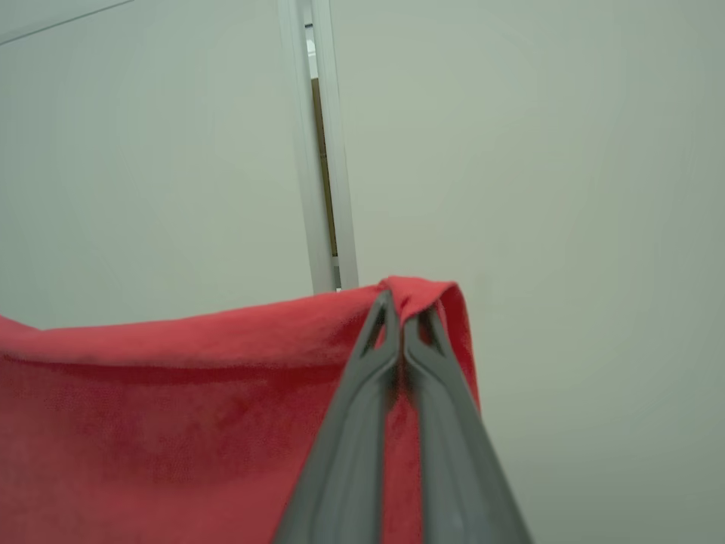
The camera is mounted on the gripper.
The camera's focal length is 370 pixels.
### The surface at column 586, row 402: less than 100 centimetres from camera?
Yes.

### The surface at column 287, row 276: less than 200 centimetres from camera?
Yes.

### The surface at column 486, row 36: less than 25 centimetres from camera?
No.

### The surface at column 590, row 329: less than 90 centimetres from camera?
Yes.

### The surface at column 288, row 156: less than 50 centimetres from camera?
No.

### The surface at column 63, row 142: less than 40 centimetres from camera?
No.

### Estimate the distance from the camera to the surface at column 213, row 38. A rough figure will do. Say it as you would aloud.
Sixty-four centimetres.

